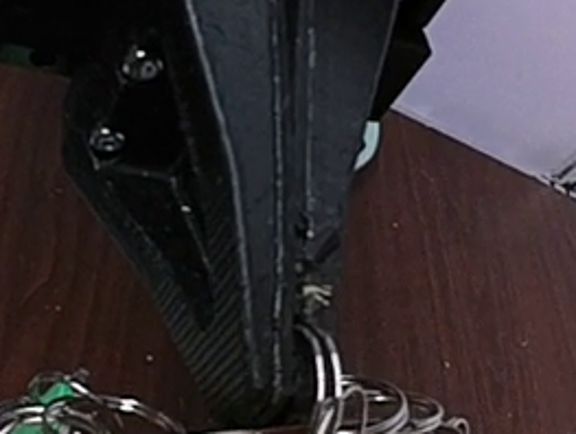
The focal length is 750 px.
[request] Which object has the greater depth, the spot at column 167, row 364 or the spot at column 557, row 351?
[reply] The spot at column 557, row 351.
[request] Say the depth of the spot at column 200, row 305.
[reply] 11.8cm.
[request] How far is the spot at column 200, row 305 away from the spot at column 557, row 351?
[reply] 61.8cm.
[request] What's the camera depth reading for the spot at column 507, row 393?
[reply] 59.3cm.
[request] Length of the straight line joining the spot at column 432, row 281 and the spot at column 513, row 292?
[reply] 10.6cm.
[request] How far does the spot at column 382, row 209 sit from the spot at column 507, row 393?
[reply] 19.0cm.
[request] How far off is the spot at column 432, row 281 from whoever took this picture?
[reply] 61.8cm.
